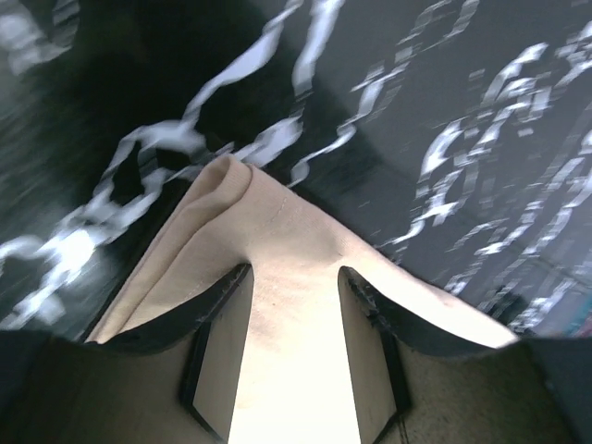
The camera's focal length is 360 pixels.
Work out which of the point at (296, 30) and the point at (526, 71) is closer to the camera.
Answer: the point at (296, 30)
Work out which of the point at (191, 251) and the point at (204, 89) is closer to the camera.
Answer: the point at (204, 89)
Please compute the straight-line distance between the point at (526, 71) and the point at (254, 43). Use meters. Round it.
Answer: 0.14 m
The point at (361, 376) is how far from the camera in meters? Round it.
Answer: 0.11 m
